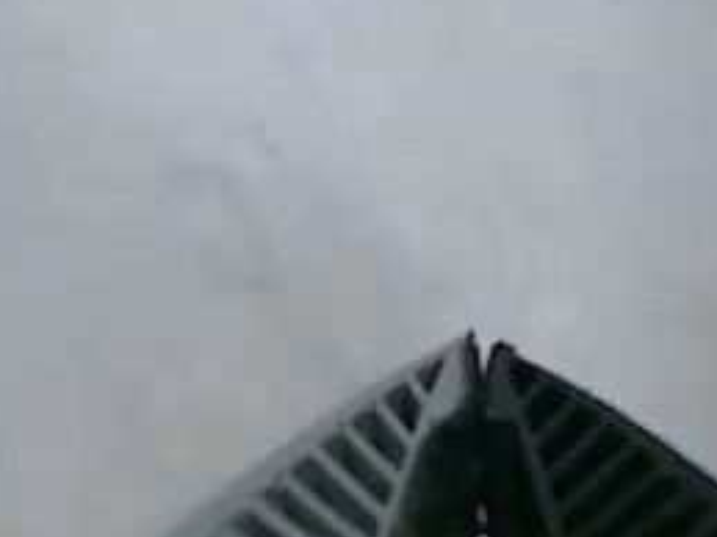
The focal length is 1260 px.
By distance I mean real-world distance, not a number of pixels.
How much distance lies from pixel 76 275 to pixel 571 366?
54 mm

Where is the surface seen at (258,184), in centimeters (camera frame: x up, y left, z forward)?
(0.9, 1.0, 13.5)

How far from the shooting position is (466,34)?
127 mm

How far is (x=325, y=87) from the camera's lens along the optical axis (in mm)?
131

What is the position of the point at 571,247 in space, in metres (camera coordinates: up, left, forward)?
(0.002, -0.022, 0.128)

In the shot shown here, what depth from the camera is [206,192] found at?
13.6cm

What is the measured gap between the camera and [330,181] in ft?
0.436

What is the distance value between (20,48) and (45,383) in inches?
1.42

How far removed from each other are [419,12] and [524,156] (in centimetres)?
1.8

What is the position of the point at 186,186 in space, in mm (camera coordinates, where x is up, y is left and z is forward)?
(9, 18, 136)

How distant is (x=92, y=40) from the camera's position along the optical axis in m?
0.135

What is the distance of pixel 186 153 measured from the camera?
13.6 cm

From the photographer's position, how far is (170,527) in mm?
144

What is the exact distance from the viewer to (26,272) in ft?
0.466

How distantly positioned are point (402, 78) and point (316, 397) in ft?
0.115

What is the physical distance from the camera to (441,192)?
5.13 inches

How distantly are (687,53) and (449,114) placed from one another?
0.025 meters
